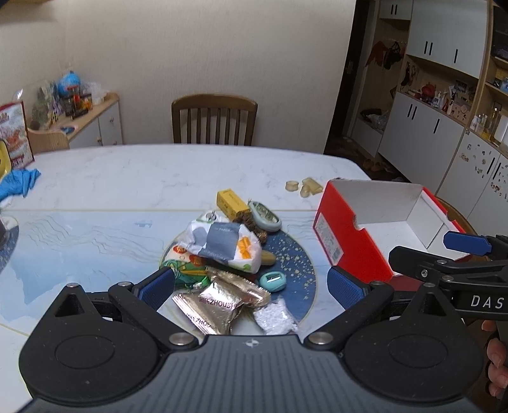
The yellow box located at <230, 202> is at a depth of 18 in.
